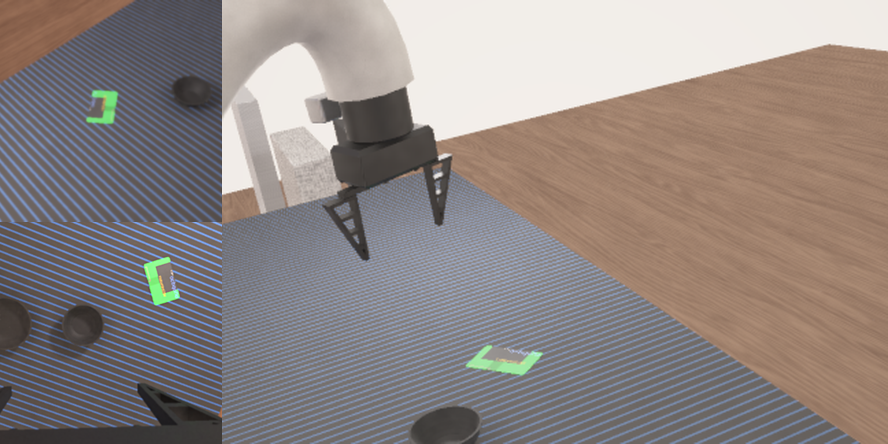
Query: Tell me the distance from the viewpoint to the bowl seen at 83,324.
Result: 37.1 cm.
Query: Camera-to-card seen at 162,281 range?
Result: 40.4 cm.
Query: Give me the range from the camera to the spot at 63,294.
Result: 36.0 cm.
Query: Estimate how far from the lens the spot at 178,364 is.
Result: 42.9 cm.
